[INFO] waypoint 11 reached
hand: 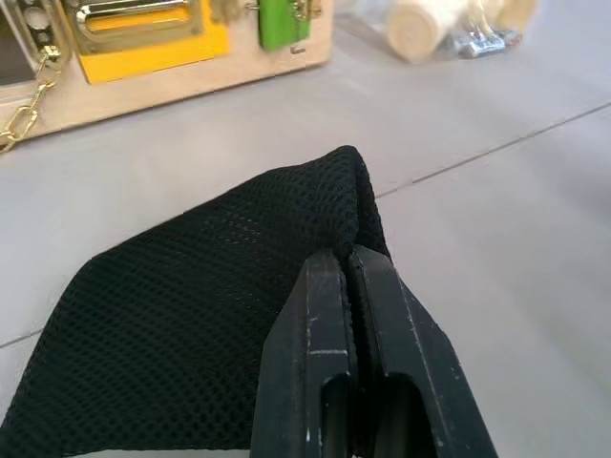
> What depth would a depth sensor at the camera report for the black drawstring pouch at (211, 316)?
11.6 cm
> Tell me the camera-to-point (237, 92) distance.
27.4 cm
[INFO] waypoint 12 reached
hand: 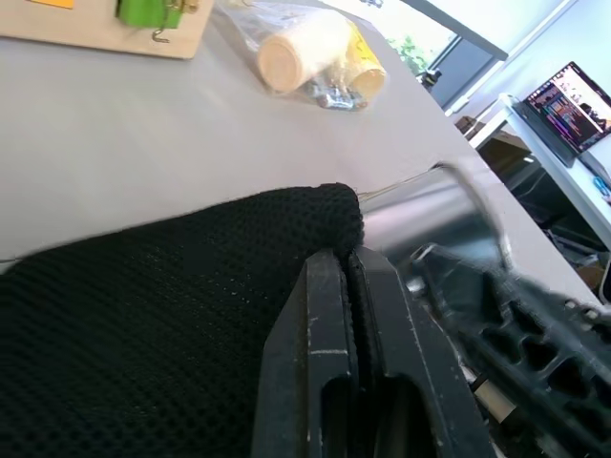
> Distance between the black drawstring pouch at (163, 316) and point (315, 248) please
4.8 cm
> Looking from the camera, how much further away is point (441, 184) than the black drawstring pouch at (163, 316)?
3.6 cm
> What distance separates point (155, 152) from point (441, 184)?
16.5 cm
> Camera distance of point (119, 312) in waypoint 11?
12.9 cm
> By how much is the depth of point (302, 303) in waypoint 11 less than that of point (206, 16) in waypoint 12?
19.3 cm
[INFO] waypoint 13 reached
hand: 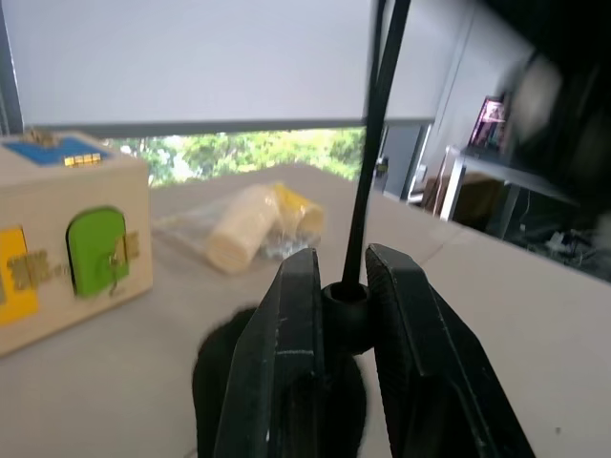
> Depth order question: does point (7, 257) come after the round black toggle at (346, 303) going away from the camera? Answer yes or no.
Yes
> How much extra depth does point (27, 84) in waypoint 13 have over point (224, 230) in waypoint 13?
15.2 cm
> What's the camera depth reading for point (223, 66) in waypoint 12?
31.5 cm
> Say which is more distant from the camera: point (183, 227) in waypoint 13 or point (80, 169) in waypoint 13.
Point (183, 227) in waypoint 13
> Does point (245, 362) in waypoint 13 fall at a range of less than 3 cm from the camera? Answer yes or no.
No
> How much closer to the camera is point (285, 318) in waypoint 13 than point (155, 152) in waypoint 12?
15.5 cm
